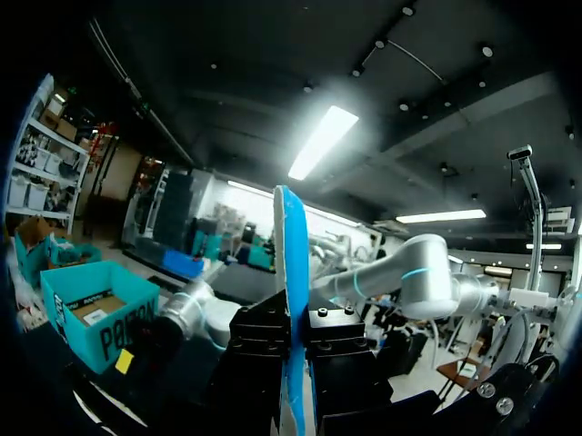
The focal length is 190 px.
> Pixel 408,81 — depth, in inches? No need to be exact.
51
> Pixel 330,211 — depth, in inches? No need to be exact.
180
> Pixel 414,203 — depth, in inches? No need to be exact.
141
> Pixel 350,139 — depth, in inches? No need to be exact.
103
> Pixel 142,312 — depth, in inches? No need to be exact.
17
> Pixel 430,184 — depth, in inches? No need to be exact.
98
